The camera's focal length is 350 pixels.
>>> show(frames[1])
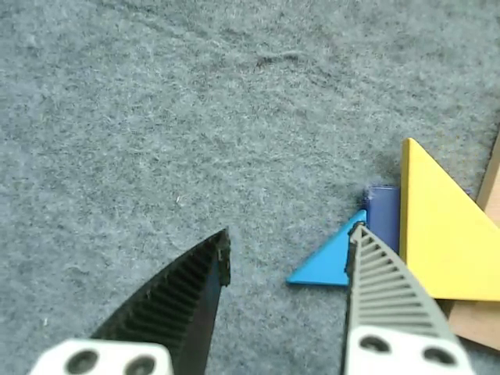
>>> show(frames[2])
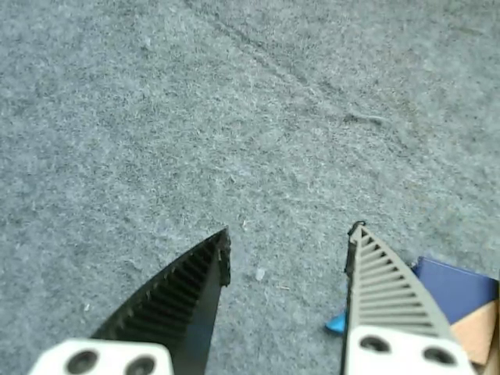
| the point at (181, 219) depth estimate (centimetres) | 17.5 |
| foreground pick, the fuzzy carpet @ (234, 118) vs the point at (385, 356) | point at (385, 356) |
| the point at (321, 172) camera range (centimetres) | 18.2 |
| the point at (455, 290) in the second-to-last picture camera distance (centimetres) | 14.8 |
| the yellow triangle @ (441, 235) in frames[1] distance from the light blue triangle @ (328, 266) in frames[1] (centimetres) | 4.9 |
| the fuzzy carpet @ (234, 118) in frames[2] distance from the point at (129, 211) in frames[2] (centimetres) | 7.0 |
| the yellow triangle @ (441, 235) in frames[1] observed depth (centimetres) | 14.9 |
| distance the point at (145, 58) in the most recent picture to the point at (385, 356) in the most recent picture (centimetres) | 17.1 |
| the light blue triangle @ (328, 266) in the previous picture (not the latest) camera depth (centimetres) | 15.8 |
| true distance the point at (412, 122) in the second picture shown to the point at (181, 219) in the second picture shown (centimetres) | 13.1 |
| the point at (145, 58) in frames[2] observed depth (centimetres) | 18.4 |
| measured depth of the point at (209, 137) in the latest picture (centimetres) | 18.1 |
